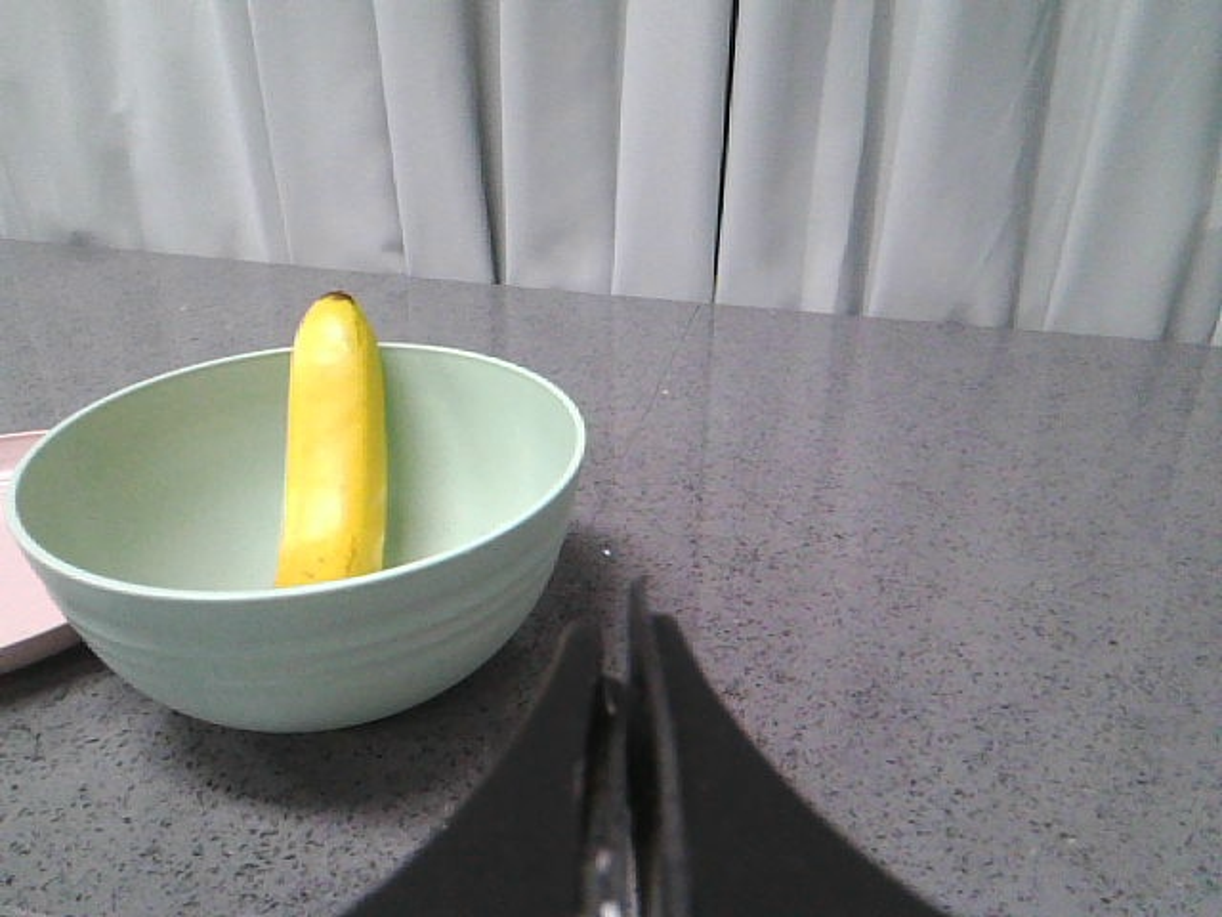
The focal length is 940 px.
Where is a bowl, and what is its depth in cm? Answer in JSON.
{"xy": [142, 507], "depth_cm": 38.0}
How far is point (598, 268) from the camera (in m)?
0.820
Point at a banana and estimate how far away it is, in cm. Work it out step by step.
Pixel: (333, 535)
Edge pixels: (287, 437), (384, 444)
Size in the image = √((384 − 287)² + (444 − 437)²) = 97 px
Physical size ≈ 3.9 cm
Depth = focal length × physical size / size in the image = 940 × 3.9 / 97 = 37.8 cm
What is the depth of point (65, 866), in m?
0.293
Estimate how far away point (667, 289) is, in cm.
80.7
